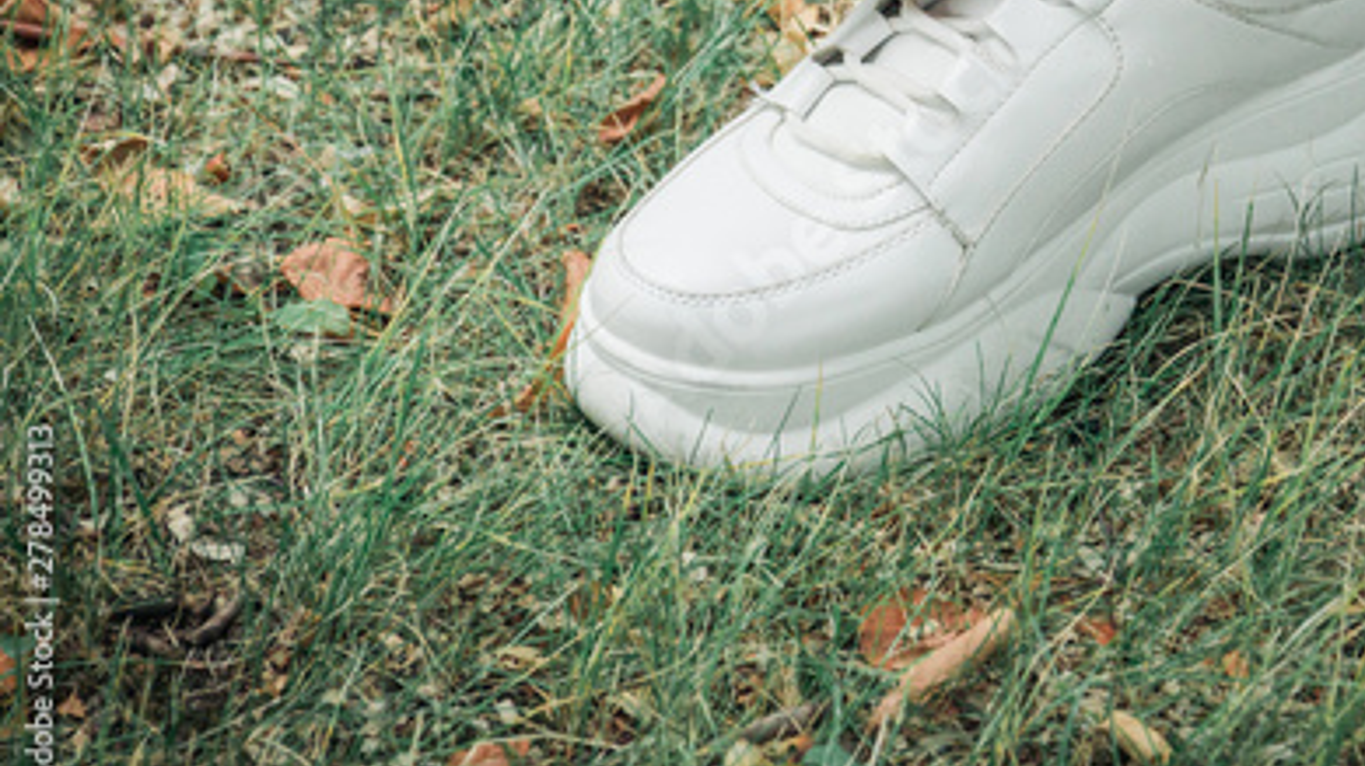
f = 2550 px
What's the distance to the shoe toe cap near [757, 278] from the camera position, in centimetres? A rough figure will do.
Approx. 66 cm
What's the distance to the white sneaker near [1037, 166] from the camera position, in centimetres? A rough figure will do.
Approx. 68 cm
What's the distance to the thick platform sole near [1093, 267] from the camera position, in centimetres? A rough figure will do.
Approx. 70 cm
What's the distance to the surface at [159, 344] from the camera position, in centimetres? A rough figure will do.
Approx. 70 cm
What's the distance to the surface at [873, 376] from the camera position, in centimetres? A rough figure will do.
Approx. 67 cm
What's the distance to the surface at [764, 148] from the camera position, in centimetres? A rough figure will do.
Approx. 69 cm
